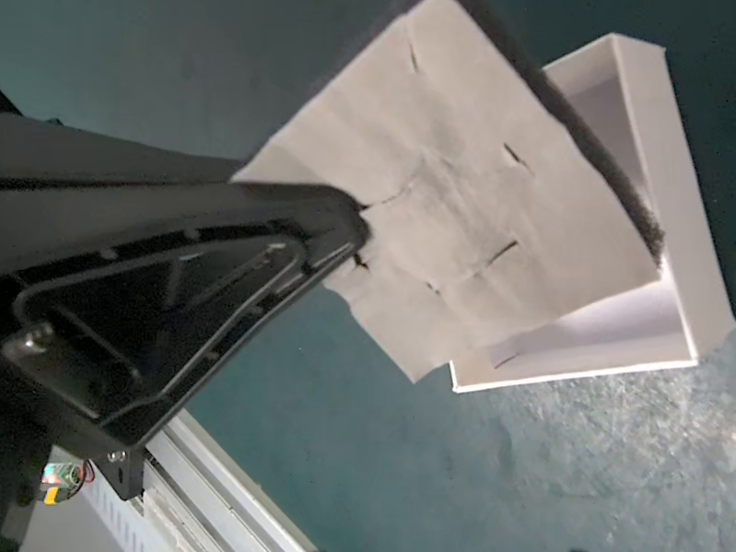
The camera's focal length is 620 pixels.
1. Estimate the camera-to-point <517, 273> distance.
137 millimeters
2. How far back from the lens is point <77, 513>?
514 millimeters
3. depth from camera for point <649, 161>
137 millimeters
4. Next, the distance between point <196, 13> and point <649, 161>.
248 millimeters
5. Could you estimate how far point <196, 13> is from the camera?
310 millimeters
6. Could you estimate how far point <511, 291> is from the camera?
141 millimeters
